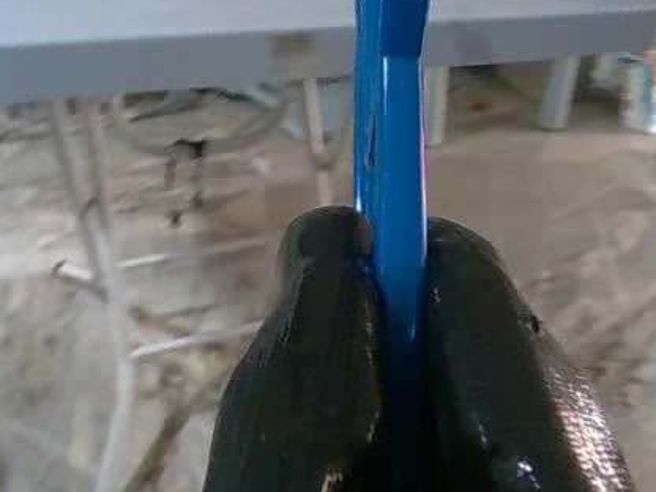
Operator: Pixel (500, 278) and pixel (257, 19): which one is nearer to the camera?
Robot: pixel (500, 278)
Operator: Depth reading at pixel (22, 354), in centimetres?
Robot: 109.8
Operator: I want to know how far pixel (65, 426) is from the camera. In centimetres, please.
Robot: 99.8
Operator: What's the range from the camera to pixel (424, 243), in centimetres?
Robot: 7.7
